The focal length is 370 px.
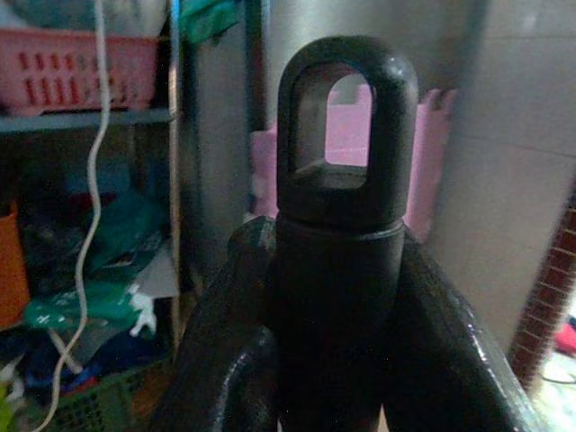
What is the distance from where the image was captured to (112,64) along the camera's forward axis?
642mm

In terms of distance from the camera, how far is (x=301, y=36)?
0.58 meters

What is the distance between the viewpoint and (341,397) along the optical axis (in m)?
0.07

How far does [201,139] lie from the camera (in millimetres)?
778

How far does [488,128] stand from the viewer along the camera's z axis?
3.028ft

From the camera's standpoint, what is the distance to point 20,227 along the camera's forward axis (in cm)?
64.0

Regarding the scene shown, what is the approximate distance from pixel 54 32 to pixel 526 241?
1.09 meters

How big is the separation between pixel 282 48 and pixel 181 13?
0.20m

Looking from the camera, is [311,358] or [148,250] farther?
[148,250]

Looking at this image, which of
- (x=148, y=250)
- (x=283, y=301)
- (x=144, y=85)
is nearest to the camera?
(x=283, y=301)

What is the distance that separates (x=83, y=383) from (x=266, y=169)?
0.65m

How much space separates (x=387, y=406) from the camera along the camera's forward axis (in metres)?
0.07

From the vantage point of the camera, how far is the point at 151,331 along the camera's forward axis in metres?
0.76

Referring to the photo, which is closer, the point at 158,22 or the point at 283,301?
the point at 283,301

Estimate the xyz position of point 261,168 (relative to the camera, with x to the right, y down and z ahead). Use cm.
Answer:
(-4.6, -7.3, 62.6)

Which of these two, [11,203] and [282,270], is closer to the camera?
[282,270]

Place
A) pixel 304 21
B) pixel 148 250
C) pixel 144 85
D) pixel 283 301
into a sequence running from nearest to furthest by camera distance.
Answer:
pixel 283 301 < pixel 304 21 < pixel 144 85 < pixel 148 250

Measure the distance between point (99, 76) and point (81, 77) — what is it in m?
0.03

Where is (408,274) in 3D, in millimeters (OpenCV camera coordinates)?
(22, 12, 67)

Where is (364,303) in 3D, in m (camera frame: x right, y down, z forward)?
(0.013, 0.016, 0.061)

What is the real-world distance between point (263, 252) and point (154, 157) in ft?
3.10

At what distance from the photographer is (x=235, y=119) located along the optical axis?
2.160 ft

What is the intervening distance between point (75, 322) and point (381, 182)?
797mm
